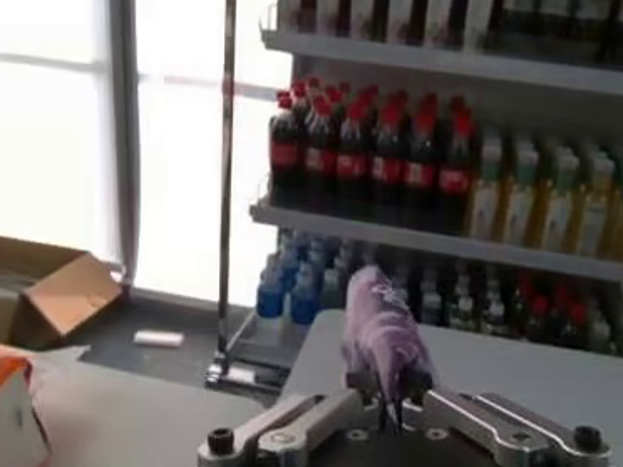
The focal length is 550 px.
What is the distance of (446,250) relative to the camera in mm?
1125

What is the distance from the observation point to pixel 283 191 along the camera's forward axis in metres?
1.217

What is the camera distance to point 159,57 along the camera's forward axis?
185.3 cm

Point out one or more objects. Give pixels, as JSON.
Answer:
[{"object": "purple fabric", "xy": [382, 332]}]

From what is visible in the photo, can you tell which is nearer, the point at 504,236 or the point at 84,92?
the point at 504,236

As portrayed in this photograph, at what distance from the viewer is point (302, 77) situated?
145.5 centimetres

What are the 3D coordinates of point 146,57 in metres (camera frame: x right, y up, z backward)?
(-0.536, 0.575, -1.864)

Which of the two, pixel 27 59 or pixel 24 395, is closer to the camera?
pixel 24 395

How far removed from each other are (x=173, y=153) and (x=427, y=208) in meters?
1.097

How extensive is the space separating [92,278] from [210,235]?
43.9 cm

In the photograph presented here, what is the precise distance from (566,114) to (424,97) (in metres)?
0.362

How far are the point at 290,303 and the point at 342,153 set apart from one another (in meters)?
0.360

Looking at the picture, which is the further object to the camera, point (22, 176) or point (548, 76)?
point (22, 176)

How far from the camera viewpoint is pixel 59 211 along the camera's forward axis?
7.043 ft

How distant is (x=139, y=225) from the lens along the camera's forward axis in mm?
2059

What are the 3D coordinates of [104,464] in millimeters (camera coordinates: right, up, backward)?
(-154, -172, -418)

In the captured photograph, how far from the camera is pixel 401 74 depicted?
54.39 inches

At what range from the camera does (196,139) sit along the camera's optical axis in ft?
6.269
